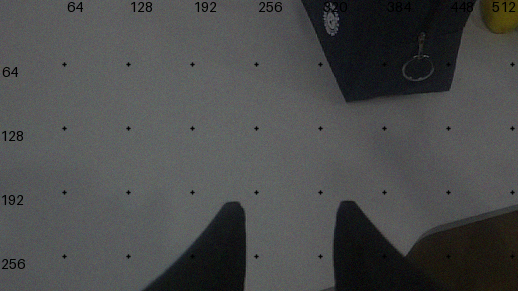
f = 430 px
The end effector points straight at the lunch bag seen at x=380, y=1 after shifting 7.4 cm to the right and 3.9 cm up.
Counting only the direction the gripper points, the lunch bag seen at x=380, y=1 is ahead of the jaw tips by 26.0 cm.
